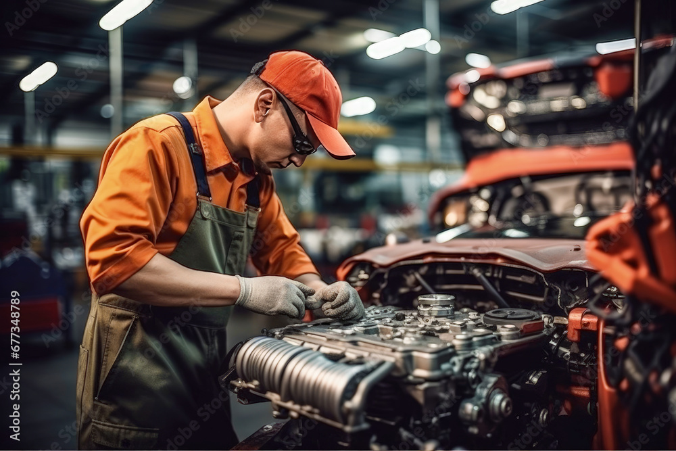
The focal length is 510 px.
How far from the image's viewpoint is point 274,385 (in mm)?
1409

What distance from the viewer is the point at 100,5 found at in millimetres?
5898

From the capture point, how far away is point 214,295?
149 centimetres

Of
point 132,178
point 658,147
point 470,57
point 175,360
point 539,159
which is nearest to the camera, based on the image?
point 658,147

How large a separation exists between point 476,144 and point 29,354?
4.56m

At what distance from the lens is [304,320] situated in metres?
2.66

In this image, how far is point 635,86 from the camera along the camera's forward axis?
1.68 meters

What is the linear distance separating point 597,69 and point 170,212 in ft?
8.76

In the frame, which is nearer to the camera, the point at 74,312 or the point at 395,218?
the point at 74,312

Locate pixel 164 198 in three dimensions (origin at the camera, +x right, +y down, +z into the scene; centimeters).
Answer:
(-52, -8, 152)

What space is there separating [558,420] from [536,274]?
0.50 meters

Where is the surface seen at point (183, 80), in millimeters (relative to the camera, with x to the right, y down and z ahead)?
(-2977, -2801, 9805)

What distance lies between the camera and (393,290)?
2.27 meters

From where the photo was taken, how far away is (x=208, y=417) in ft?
5.94

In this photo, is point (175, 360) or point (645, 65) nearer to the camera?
point (175, 360)

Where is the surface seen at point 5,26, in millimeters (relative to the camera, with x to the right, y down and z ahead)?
(-3697, -2211, 5660)

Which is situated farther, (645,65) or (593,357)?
(645,65)

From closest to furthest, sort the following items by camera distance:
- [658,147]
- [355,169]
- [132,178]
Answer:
1. [658,147]
2. [132,178]
3. [355,169]

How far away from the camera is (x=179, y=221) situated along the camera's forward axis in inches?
62.7

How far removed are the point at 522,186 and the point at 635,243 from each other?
213cm

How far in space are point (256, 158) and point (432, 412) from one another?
98 centimetres

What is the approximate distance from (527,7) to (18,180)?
7.57 meters

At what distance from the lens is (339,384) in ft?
3.98
